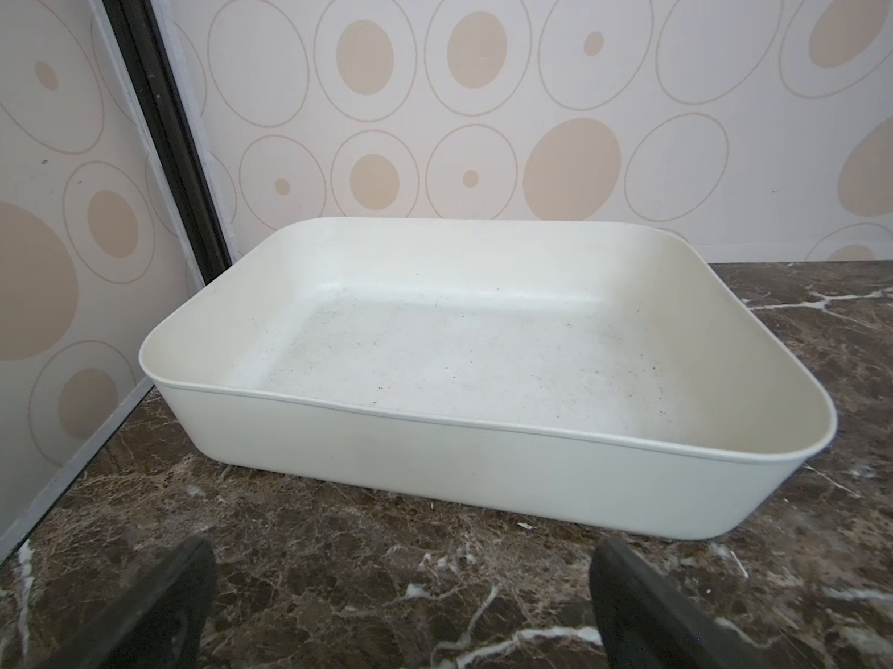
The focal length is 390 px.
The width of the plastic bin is 35.7 centimetres.
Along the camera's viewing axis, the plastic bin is 19.5 centimetres out.
